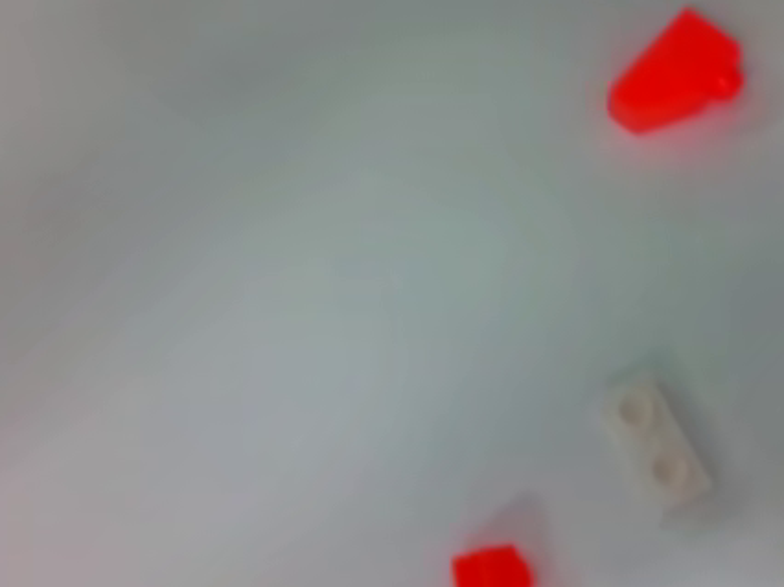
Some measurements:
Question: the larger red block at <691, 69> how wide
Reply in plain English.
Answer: The larger red block at <691, 69>: about 2 cm.

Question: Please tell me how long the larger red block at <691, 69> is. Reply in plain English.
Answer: Maybe 3 cm.

